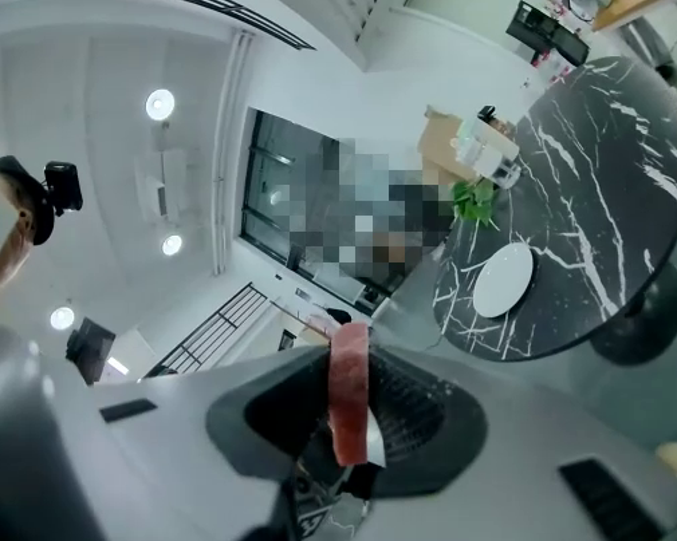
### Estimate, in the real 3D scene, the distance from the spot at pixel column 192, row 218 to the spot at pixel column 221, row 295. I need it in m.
2.24 metres

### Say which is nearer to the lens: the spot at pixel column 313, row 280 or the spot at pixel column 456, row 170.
The spot at pixel column 456, row 170

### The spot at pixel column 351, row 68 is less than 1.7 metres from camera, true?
No

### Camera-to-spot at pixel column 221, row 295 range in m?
5.36 metres

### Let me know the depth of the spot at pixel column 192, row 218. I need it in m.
4.67 metres

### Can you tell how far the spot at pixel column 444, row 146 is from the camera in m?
2.33 metres

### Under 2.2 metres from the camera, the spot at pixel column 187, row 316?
No

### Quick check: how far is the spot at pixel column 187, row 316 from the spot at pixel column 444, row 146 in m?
6.61 metres

